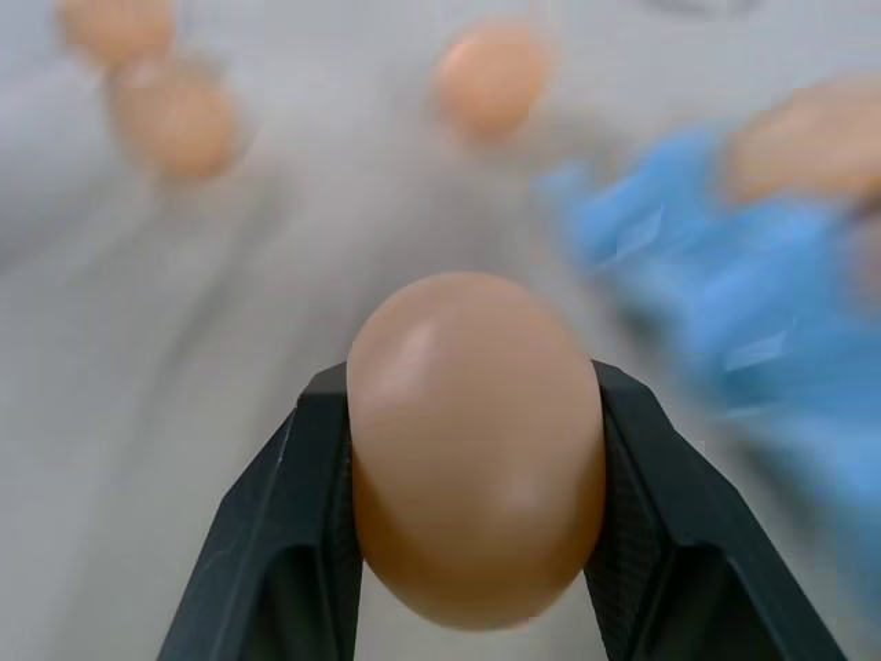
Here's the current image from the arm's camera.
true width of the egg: 32 mm
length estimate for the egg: 48 mm
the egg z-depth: 65 mm
